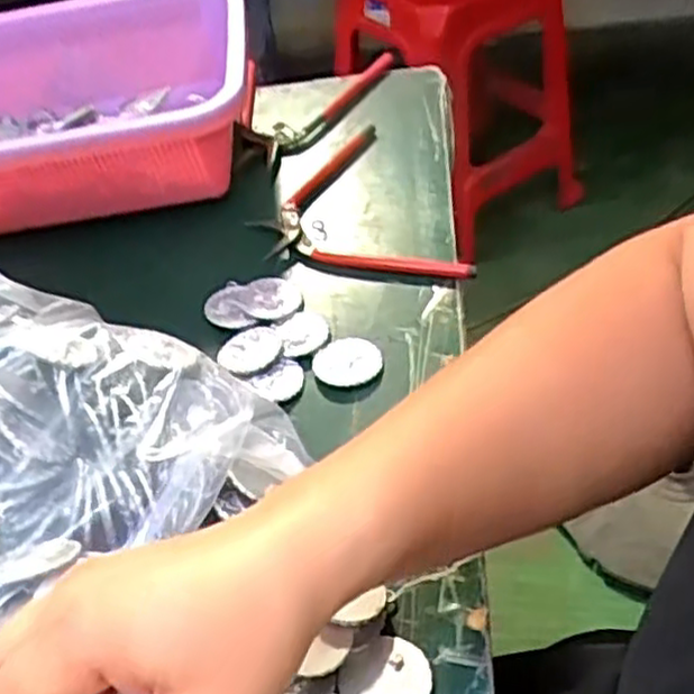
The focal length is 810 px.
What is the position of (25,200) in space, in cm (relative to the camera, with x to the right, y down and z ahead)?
(-21.2, -9.5, 54.6)

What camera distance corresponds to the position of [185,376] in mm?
386

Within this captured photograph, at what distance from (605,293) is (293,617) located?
18.1cm

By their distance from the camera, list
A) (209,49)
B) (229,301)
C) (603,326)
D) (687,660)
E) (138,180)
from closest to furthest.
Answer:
(687,660) → (603,326) → (229,301) → (138,180) → (209,49)

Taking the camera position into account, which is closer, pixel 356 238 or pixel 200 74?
pixel 356 238

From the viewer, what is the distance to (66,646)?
21.6cm

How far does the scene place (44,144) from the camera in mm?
513

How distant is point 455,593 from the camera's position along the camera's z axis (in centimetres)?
34.5

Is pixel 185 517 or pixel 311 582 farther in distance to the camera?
pixel 185 517

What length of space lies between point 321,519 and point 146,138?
0.330 m

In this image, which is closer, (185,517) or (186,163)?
(185,517)

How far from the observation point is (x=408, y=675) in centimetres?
31.7

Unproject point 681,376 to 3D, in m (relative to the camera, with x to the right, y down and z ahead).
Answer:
(0.128, 0.012, 0.315)

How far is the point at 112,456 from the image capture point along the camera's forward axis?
347 millimetres

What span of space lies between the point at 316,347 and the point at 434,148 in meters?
0.195

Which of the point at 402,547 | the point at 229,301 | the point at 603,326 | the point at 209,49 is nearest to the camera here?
the point at 402,547

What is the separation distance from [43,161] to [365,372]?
25.3cm

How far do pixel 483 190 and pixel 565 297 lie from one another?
112.1cm

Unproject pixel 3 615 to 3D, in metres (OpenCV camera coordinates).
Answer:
(-0.135, 0.105, 0.308)

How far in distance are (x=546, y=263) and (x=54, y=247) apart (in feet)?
3.894

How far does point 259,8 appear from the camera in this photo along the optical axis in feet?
6.132

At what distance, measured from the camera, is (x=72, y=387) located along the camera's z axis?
1.204 feet

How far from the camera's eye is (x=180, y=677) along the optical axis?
218 millimetres
